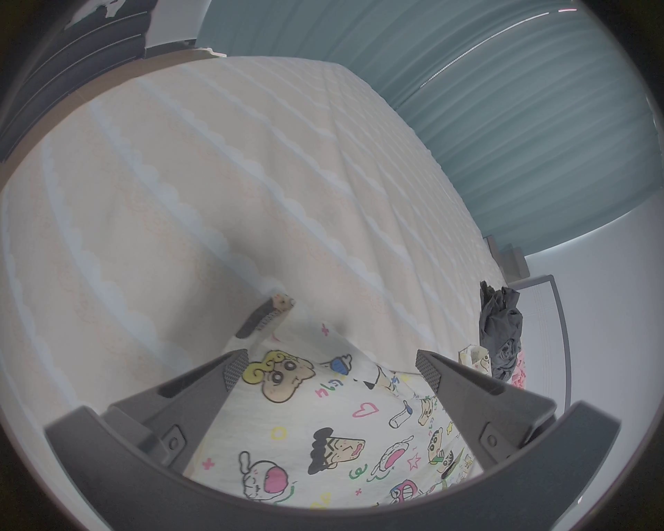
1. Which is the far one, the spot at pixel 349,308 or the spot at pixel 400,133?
spot at pixel 400,133
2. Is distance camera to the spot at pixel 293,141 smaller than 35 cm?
yes
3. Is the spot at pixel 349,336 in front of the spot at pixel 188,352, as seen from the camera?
no
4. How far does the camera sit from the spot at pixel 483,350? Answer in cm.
32.2
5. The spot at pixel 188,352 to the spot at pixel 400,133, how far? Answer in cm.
74.6
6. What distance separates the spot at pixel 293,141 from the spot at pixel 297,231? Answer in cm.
13.1
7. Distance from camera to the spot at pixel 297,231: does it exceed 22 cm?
no
